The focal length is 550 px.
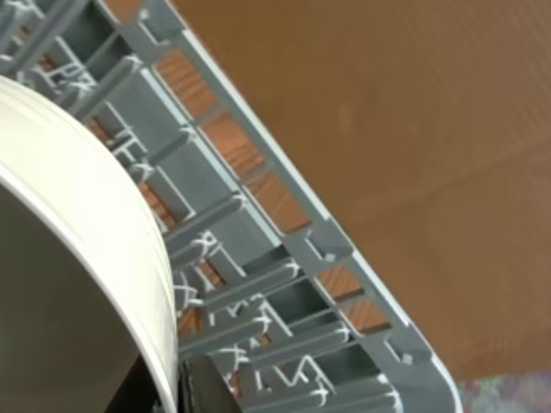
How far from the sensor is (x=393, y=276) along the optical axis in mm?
605

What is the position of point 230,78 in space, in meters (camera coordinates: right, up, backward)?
(-0.047, 0.133, -0.562)

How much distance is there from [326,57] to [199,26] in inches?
5.29

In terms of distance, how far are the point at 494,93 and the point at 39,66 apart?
1.221 feet

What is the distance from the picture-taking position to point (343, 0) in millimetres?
498

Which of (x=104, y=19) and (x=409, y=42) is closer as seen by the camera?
(x=104, y=19)

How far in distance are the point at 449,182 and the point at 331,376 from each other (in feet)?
0.717

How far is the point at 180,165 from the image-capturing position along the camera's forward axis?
0.386m

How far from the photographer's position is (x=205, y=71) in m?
0.350

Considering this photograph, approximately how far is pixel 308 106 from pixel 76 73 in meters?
0.253

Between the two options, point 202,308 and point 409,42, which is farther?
point 409,42

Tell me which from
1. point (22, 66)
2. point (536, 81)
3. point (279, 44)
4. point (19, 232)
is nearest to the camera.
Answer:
point (19, 232)

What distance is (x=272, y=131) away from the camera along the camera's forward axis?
0.574m

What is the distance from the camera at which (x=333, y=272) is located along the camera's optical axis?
399 mm

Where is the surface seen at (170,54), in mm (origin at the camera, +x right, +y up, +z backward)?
(-71, 103, -360)

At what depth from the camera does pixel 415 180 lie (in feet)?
1.810

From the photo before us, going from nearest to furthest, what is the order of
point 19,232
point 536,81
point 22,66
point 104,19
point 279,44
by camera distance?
point 19,232 < point 22,66 < point 104,19 < point 536,81 < point 279,44

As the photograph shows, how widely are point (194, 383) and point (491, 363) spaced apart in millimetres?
593

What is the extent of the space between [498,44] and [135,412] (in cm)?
48.1

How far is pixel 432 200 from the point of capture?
556mm

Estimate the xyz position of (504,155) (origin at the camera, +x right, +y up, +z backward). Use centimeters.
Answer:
(19.5, 4.5, -51.6)

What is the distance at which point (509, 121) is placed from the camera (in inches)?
19.80

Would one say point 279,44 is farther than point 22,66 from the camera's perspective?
Yes
